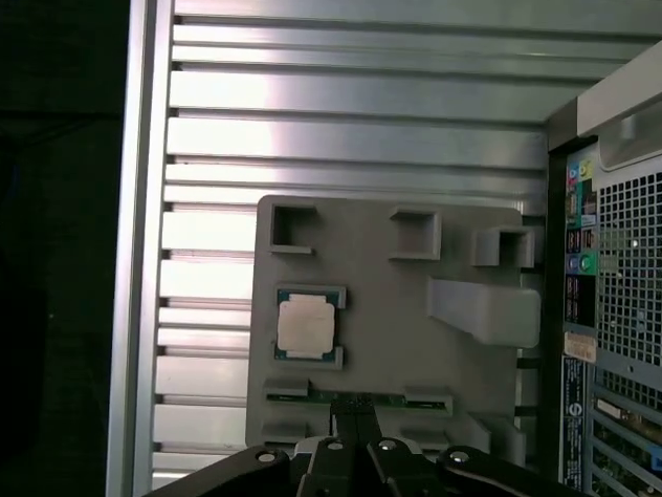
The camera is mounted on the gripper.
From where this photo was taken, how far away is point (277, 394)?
Around 12.3 inches
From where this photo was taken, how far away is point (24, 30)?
Around 46.4 inches
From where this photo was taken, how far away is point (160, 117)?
Around 13.7 inches
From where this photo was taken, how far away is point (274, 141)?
Around 13.7 inches
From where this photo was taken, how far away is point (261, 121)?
Around 13.8 inches
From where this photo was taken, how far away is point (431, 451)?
Around 12.6 inches
